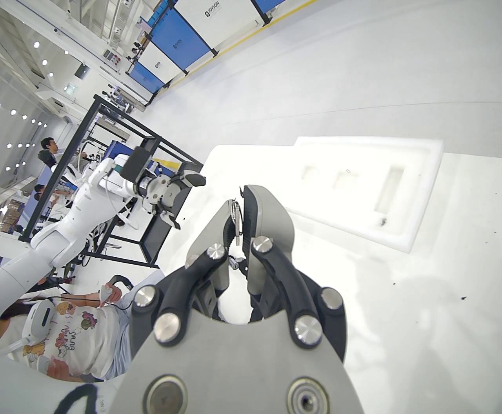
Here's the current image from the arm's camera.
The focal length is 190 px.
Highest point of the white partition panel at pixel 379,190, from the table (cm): 4.1
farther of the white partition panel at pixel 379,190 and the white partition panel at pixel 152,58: white partition panel at pixel 152,58
